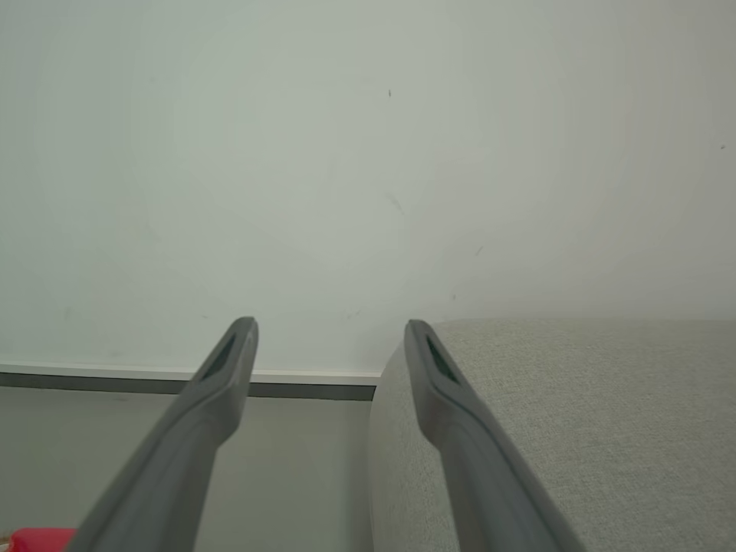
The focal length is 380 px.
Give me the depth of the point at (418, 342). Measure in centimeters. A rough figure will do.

10 cm.

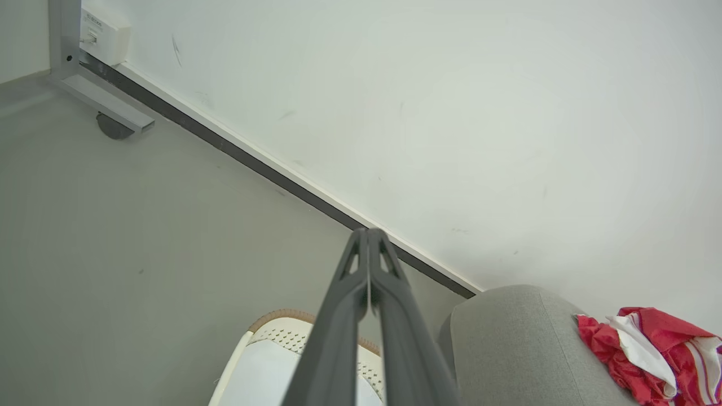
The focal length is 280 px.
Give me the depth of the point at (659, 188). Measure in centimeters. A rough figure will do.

65 cm.

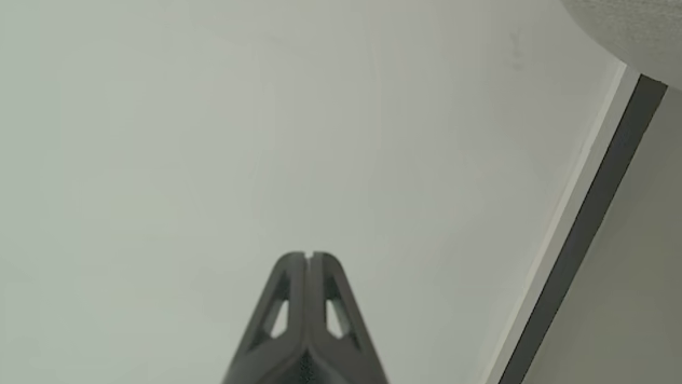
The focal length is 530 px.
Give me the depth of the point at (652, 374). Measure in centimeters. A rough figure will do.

61 cm.

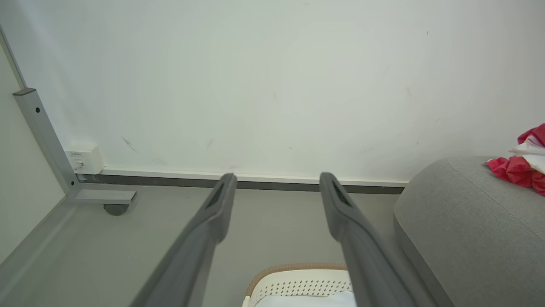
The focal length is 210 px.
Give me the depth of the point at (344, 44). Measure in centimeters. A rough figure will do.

57 cm.

